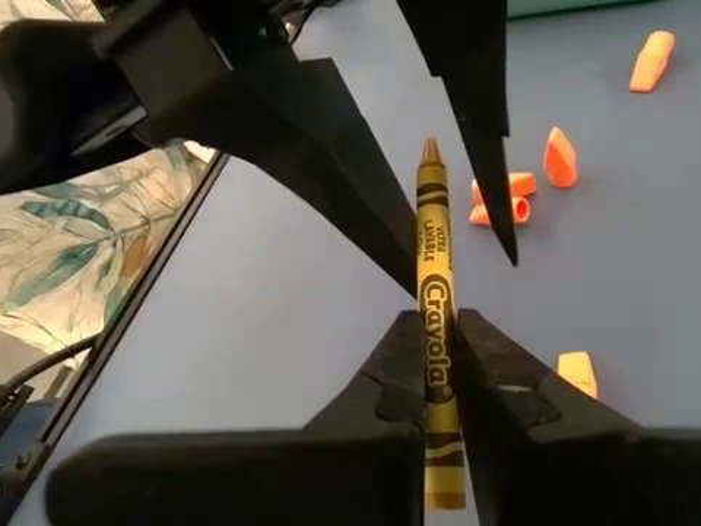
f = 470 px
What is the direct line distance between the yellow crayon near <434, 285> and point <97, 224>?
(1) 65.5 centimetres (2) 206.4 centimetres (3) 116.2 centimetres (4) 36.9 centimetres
2
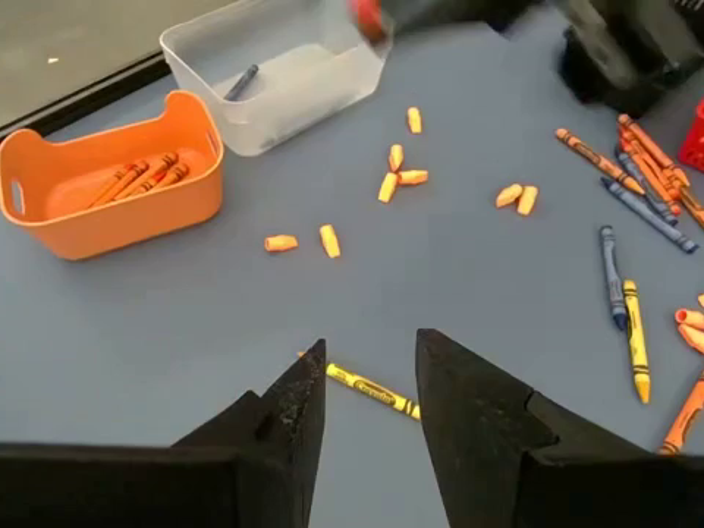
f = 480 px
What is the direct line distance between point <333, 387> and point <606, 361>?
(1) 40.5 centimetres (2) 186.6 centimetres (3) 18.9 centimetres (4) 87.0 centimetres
3
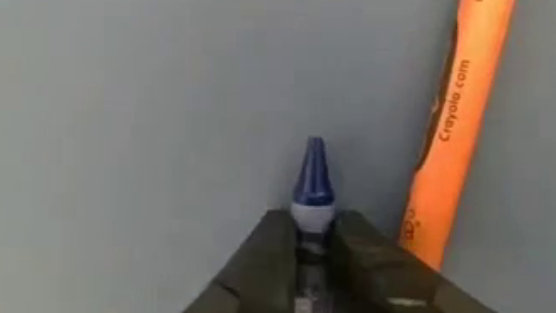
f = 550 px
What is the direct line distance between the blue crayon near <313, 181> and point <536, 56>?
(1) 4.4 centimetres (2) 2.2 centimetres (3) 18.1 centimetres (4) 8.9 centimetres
1
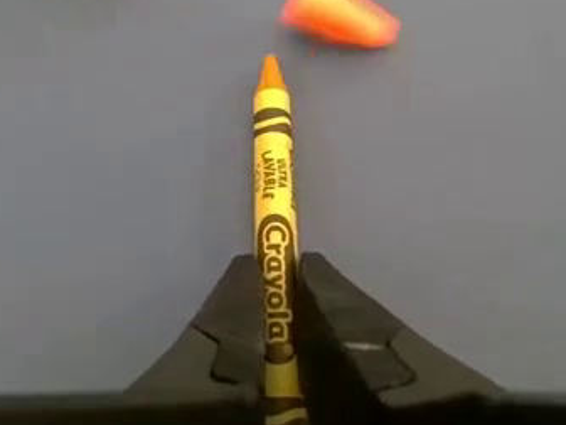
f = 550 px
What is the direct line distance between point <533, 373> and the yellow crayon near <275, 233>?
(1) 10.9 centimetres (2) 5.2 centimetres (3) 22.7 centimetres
2
